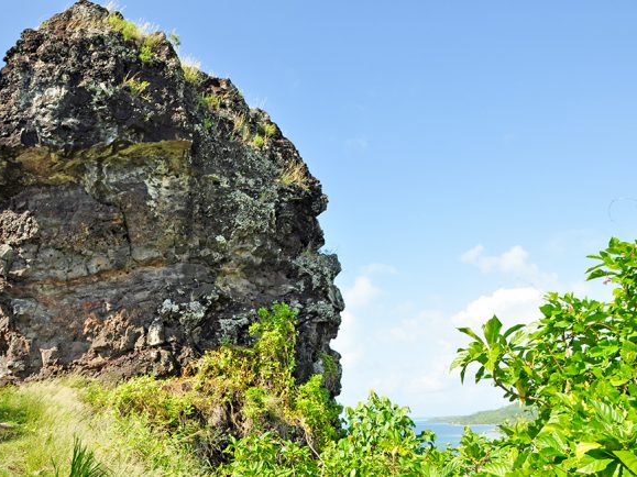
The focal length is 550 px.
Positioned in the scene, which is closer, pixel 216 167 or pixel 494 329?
pixel 494 329

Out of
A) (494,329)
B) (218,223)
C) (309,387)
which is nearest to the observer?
(494,329)

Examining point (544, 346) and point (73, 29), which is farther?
point (73, 29)

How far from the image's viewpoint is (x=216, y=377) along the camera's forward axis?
8429mm

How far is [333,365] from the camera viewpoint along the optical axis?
32.0 ft

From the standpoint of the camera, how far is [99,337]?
888cm

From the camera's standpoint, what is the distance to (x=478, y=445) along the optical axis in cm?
321

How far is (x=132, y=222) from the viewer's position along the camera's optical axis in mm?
9261

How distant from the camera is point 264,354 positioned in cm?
866

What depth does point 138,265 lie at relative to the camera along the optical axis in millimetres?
9318

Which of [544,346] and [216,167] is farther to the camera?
[216,167]

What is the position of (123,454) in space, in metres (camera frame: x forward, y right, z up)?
(6.17, -2.22, -2.46)

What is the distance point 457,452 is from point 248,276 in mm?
6908

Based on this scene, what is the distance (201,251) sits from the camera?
9571 millimetres

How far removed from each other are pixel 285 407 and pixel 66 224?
188 inches

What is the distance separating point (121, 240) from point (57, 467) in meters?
4.73

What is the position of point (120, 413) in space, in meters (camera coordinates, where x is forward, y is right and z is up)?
(7.42, -2.72, -2.41)

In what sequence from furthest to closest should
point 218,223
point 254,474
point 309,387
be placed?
1. point 218,223
2. point 309,387
3. point 254,474

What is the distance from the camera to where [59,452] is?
18.7 feet

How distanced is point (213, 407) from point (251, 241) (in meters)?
3.16

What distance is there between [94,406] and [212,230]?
3480mm

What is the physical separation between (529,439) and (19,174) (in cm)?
937

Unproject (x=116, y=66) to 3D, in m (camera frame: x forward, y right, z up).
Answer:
(9.74, -3.64, 3.10)
